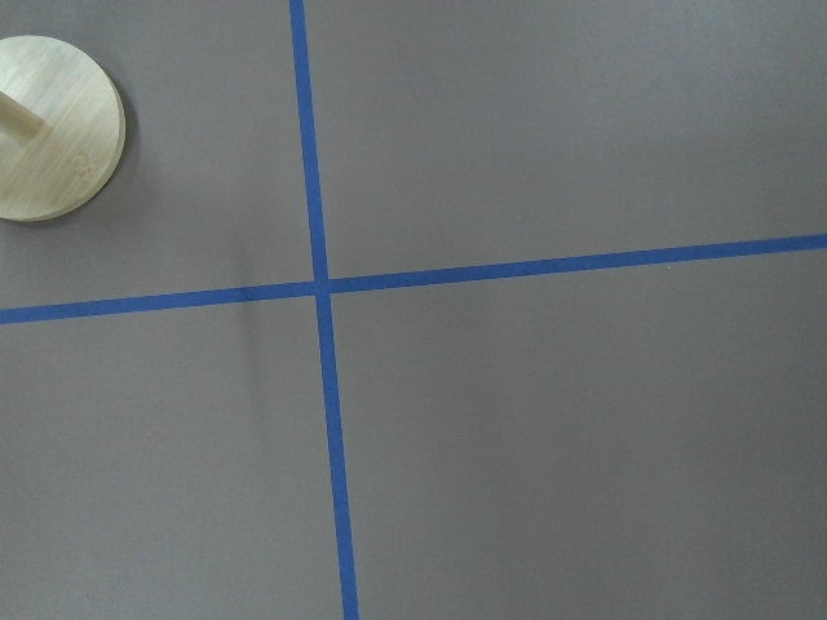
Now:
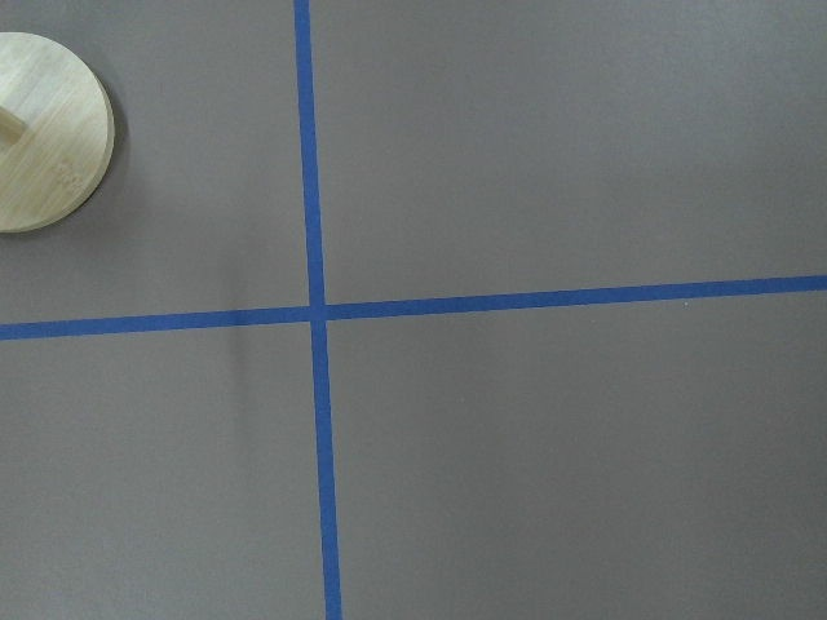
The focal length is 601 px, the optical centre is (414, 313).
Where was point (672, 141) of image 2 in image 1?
[649, 116]
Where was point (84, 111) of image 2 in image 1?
[96, 107]
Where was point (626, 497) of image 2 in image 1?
[618, 452]
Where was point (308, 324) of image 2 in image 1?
[313, 298]
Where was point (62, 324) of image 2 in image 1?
[82, 306]
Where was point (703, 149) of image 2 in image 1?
[679, 122]
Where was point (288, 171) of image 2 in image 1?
[290, 156]
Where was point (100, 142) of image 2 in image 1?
[112, 135]
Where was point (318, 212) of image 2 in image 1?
[319, 193]
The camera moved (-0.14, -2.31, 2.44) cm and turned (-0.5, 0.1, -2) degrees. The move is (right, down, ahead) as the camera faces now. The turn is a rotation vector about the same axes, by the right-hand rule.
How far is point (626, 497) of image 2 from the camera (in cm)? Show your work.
Match in image 1: (618, 452)
Lens distortion: small
With the camera's turn undone = (618, 452) rotated by (0.5, -0.1, 2) degrees = (612, 453)
Parallax in y = 453 - 497 = -44 px
Pixels from centre = 453 - 313 = 140 px
Depth = (focal length × move down - pixels from centre × move ahead) / parallax = (601 × (-2.31) - 140 × 2.44) / (-44) = (-1388.31 - 341.6) / (-44) = -1729.91 / (-44) = 39.3 cm
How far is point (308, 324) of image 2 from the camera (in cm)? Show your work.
Match in image 1: (313, 298)
Lens distortion: small
With the camera's turn undone = (313, 298) rotated by (0.5, -0.1, 2) degrees = (313, 289)
Parallax in y = 289 - 324 = -35 px
Pixels from centre = 289 - 313 = -24 px
Depth = (focal length × move down - pixels from centre × move ahead) / parallax = (601 × (-2.31) - (-24) × 2.44) / (-35) = (-1388.31 - (-58.56)) / (-35) = -1329.75 / (-35) = 38.0 cm
